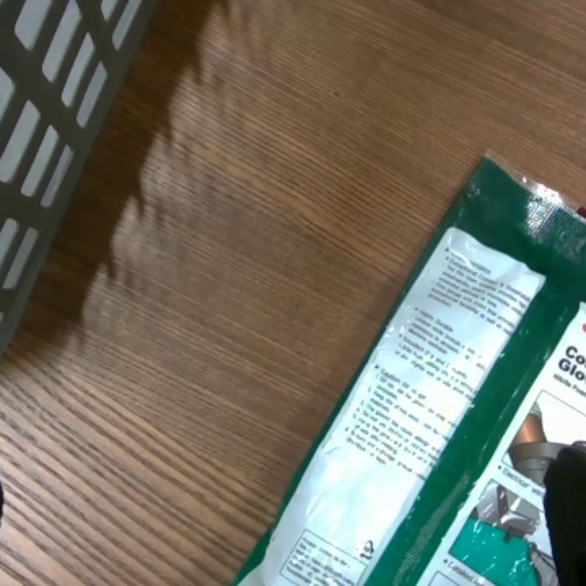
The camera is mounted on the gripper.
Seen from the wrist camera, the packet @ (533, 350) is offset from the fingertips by 5 in right.
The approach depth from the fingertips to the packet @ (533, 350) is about 5 in.
